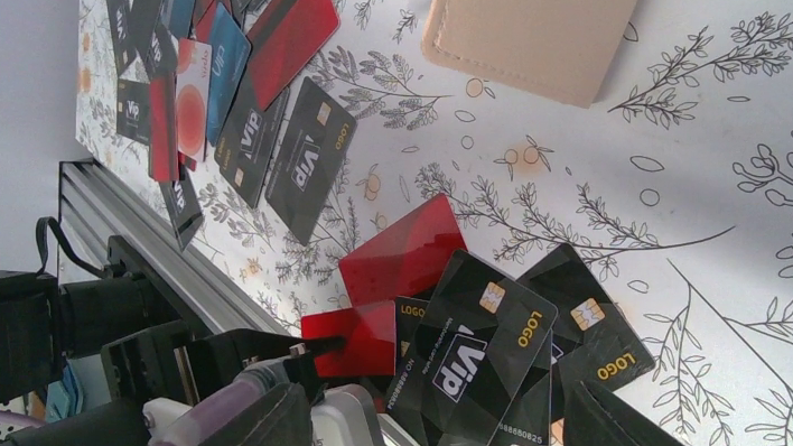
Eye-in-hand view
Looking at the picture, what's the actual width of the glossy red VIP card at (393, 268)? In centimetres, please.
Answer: 3.7 cm.
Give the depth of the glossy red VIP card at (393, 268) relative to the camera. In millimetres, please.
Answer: 240 mm.
